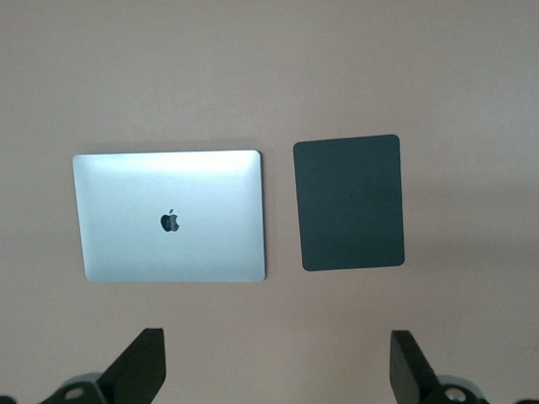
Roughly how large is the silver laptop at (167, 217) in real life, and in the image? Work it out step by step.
Real size ~ 30.6 cm
Edges: (80, 220), (263, 215)
Size in pixels = sqrt((263 - 80)**2 + (220 - 215)**2) = 183 px
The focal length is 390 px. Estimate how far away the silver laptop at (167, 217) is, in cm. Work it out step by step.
Distance from the camera = focal length * real size / size in pixels = 390 * 30.6 / 183 = 65.2 cm
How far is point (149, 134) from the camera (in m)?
0.610
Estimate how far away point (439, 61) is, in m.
0.572
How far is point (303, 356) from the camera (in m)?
0.653
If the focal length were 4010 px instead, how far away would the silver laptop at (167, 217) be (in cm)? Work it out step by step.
Distance from the camera = focal length * real size / size in pixels = 4010 * 30.6 / 183 = 670.5 cm
